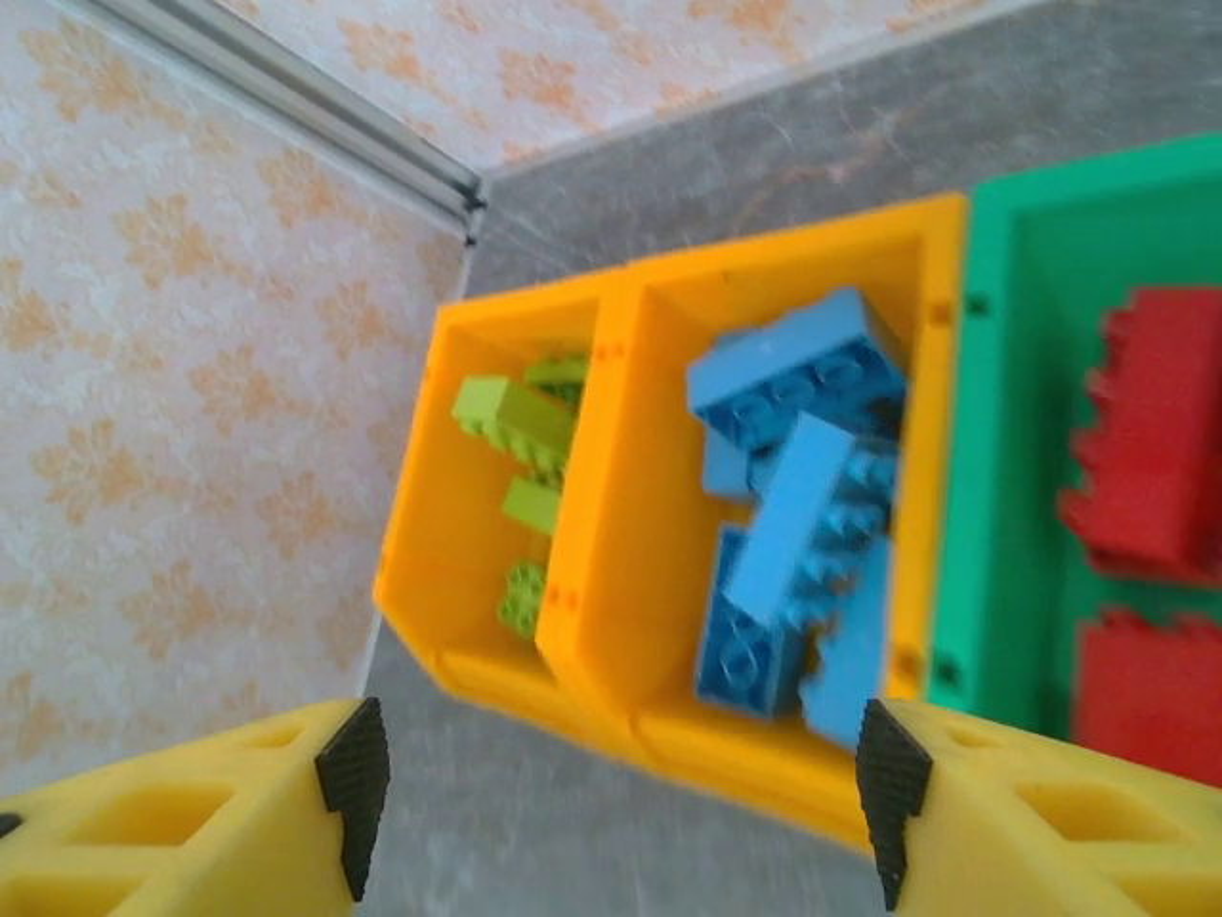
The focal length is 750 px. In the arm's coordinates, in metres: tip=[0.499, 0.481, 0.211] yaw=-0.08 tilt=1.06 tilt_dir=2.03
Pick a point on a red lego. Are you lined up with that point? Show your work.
Red lego: at (1148, 679)
Where the gripper would land, going straight down: (1042, 748)
Offset right in the picture ≈ 0.035 m
Offset up in the picture ≈ 0.015 m
Picture right, in the arm's axes = (cos(yaw), sin(yaw)) = (cos(-0.08), sin(-0.08)) = (0.997, -0.080)
Picture up, in the arm's axes = (-sin(yaw), cos(yaw)) = (0.080, 0.997)
Move = offset right · picture right + offset up · picture up = 0.035 · (0.997, -0.080) + 0.015 · (0.080, 0.997) = (0.036, 0.012) m
Target = tip + move = (0.499, 0.481) + (0.036, 0.012) = (0.535, 0.493) m
Distance to move = √(0.036² + 0.012²) = 0.038 m
Lined up (within 0.02 m)? 0.038 ≥ 0.02, so no
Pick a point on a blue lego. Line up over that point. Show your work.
Blue lego: at (825, 363)
Where the gripper would land, going straight down: (1042, 748)
Offset right in the picture ≈ -0.022 m
Offset up in the picture ≈ 0.109 m
Picture right, in the arm's axes = (cos(yaw), sin(yaw)) = (cos(-0.08), sin(-0.08)) = (0.997, -0.080)
Picture up, in the arm's axes = (-sin(yaw), cos(yaw)) = (0.080, 0.997)
Move = offset right · picture right + offset up · picture up = -0.022 · (0.997, -0.080) + 0.109 · (0.080, 0.997) = (-0.013, 0.110) m
Target = tip + move = (0.499, 0.481) + (-0.013, 0.110) = (0.486, 0.591) m
Distance to move = √((-0.013)² + 0.110²) = 0.111 m
Lined up before moving (within 0.02 m)? 0.111 ≥ 0.02, so no
